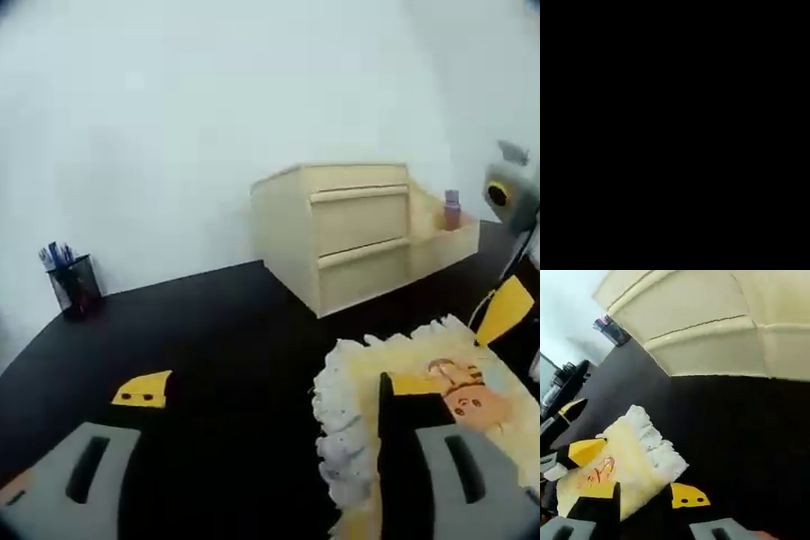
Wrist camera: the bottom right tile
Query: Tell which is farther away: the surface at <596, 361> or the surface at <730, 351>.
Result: the surface at <596, 361>
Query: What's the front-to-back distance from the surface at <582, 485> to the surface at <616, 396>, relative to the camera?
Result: 14.0 centimeters
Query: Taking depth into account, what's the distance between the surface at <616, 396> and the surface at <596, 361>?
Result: 94.7 centimeters
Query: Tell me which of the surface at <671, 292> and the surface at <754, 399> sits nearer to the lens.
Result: the surface at <671, 292>
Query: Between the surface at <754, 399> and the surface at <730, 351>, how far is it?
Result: 4.6 centimeters
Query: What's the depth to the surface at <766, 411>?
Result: 11.1 centimeters
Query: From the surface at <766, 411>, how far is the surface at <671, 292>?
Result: 11.8 centimeters
